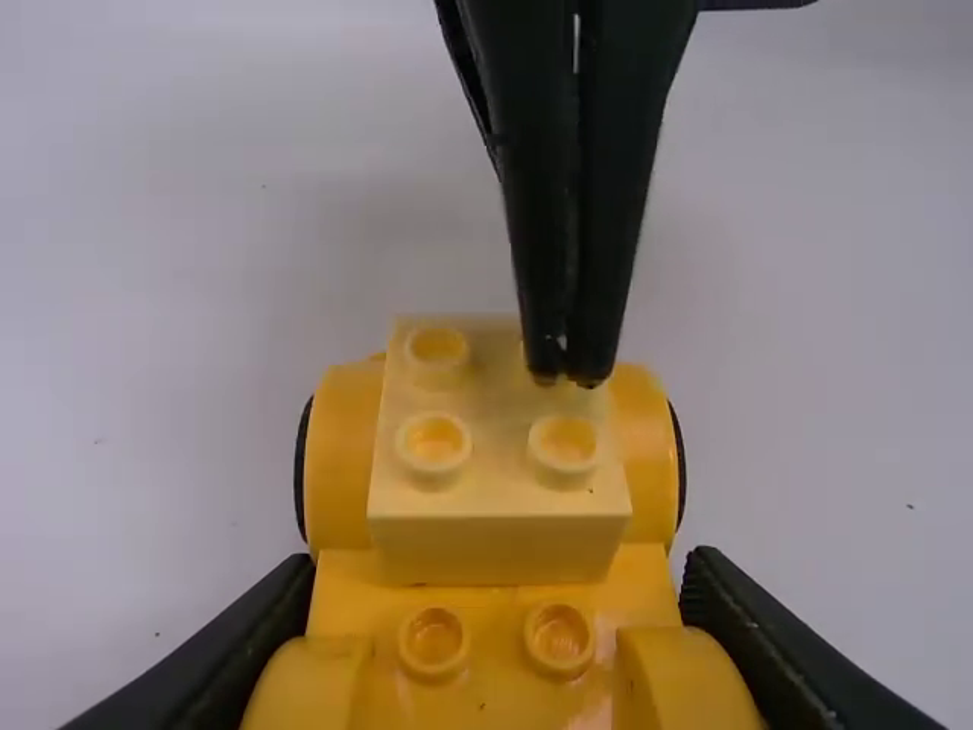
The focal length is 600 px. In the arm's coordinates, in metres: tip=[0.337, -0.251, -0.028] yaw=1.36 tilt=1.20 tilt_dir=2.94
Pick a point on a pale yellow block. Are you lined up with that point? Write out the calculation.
Pale yellow block: at (496, 525)
Spot straight below the gripper: (502, 586)
Gap right in the image ~ 0.000 m
Gap up in the image ~ -0.005 m, after correcting for the viewing angle (in raw pixels, the point is above the landing spot)
Image right, in the arm's axes = (cos(yaw), sin(yaw)) = (cos(1.36), sin(1.36)) = (0.209, 0.978)
Image up, in the arm's axes = (-sin(yaw), cos(yaw)) = (-0.978, 0.209)
Move = gap right * image right + gap up * image up = 0.000 * (0.209, 0.978) + (-0.005) * (-0.978, 0.209) = (0.005, -0.001) m
New position = tip + move = (0.337, -0.251) + (0.005, -0.001) = (0.342, -0.252) m
Distance to move = sqrt(0.005**2 + (-0.001)**2) = 0.005 m
Lined up (within 0.02 m)? 0.005 < 0.02, so yes
